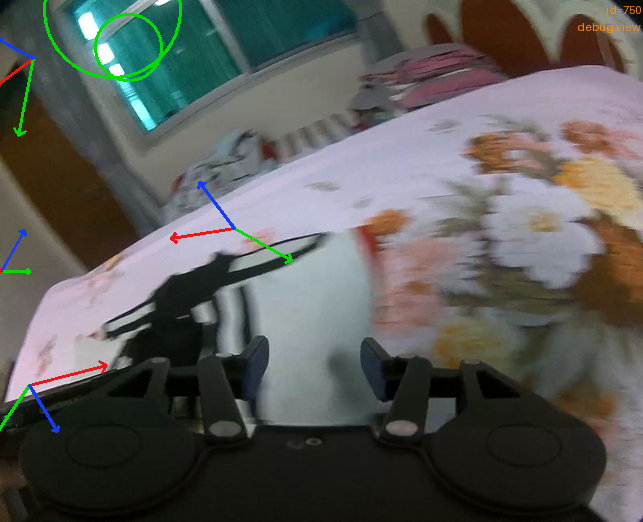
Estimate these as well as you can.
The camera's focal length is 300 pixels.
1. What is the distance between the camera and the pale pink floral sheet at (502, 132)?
about 0.339 m
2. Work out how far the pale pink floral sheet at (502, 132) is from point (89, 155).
about 2.130 m
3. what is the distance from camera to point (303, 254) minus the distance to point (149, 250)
about -0.223 m
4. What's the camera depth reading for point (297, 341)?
about 0.250 m
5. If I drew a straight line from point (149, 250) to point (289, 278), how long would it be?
about 0.400 m
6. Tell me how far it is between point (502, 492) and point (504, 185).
about 0.329 m
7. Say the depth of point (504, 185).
about 0.275 m
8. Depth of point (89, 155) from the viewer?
about 1.422 m
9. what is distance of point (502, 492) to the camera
about 0.033 m
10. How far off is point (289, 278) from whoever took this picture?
about 0.310 m
